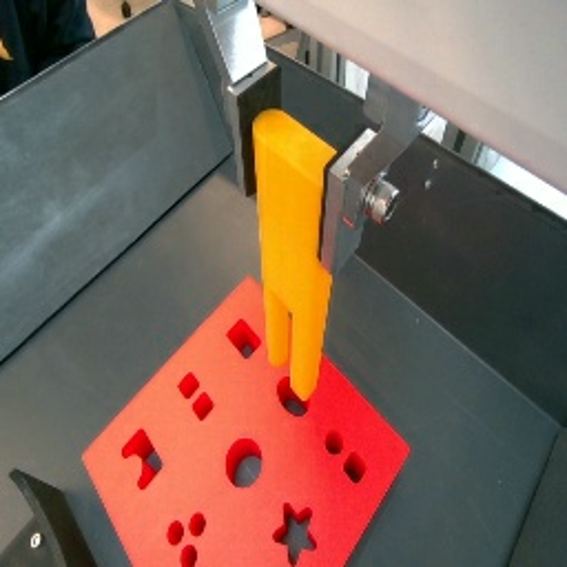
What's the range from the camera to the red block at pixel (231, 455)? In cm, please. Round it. That's 35 centimetres.
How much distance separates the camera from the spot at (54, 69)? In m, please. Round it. The spot at (54, 69) sits about 0.48 metres away.
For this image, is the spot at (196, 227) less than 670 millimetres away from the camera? yes
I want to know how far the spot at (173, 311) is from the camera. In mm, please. About 468 millimetres from the camera.
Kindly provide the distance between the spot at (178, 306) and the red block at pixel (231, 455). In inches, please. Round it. 7 inches
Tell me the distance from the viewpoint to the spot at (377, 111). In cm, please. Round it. The camera is 10 centimetres from the spot at (377, 111).
